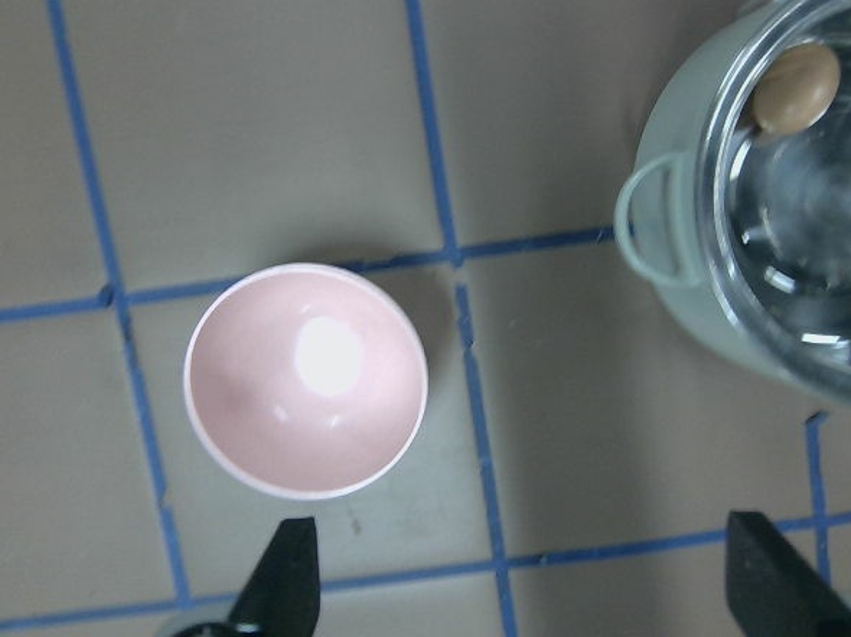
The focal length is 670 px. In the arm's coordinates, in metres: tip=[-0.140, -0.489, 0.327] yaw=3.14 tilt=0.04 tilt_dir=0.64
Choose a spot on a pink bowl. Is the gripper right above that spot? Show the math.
Pink bowl: pixel (306, 371)
Where the gripper would land: (497, 313)
Error right in the picture ≈ -0.137 m
Error up in the picture ≈ -0.038 m
Picture right, in the arm's axes = (cos(yaw), sin(yaw)) = (cos(3.14), sin(3.14)) = (-1.000, 0.002)
Picture up, in the arm's axes = (-sin(yaw), cos(yaw)) = (-0.002, -1.000)
Move = error right · picture right + error up · picture up = -0.137 · (-1.000, 0.002) + (-0.038) · (-0.002, -1.000) = (0.137, 0.038) m
Target = tip + move = (-0.140, -0.489) + (0.137, 0.038) = (-0.003, -0.451) m
Distance to move = √(0.137² + 0.038²) = 0.142 m
Lined up (within 0.02 m)? 0.142 ≥ 0.02, so no
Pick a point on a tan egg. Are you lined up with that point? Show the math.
Tan egg: pixel (796, 90)
Where the gripper would land: (497, 313)
Error right in the picture ≈ 0.180 m
Error up in the picture ≈ 0.144 m
Picture right, in the arm's axes = (cos(yaw), sin(yaw)) = (cos(3.14), sin(3.14)) = (-1.000, 0.002)
Picture up, in the arm's axes = (-sin(yaw), cos(yaw)) = (-0.002, -1.000)
Move = error right · picture right + error up · picture up = 0.180 · (-1.000, 0.002) + 0.144 · (-0.002, -1.000) = (-0.180, -0.144) m
Target = tip + move = (-0.140, -0.489) + (-0.180, -0.144) = (-0.320, -0.633) m
Distance to move = √((-0.180)² + (-0.144)²) = 0.231 m
Lined up (within 0.02 m)? 0.231 ≥ 0.02, so no
